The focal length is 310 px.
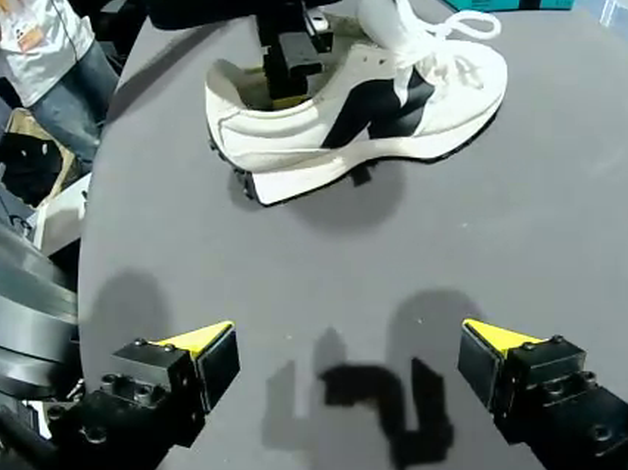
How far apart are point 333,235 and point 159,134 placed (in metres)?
0.282

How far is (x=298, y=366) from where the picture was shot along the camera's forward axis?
220 millimetres

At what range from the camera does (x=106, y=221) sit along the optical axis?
12.89 inches

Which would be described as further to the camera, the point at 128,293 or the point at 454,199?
the point at 128,293

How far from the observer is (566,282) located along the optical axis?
7.55 inches

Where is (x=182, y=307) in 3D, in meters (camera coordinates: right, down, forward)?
(-0.120, 0.066, 0.260)

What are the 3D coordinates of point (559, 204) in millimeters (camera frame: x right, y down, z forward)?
(220, -25, 218)

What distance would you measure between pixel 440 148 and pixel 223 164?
0.713 ft

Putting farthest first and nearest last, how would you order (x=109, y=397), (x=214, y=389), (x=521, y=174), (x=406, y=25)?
(x=521, y=174)
(x=406, y=25)
(x=214, y=389)
(x=109, y=397)

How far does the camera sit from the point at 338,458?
0.185 metres

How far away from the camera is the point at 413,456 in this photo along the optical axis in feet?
0.569

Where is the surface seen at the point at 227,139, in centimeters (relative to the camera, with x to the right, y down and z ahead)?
(-6.6, -7.1, 22.3)

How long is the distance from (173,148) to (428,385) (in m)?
0.365

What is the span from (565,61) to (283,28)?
416 millimetres

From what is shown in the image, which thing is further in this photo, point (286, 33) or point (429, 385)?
point (429, 385)

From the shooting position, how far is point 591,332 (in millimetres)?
169

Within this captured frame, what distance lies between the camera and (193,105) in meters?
0.377

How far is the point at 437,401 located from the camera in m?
0.187

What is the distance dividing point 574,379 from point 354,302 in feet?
0.591

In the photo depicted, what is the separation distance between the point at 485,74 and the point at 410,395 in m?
0.280

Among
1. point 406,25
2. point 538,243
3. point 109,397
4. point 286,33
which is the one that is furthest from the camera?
point 538,243

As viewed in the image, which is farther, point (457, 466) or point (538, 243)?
point (538, 243)

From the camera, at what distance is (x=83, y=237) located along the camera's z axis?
0.328 meters
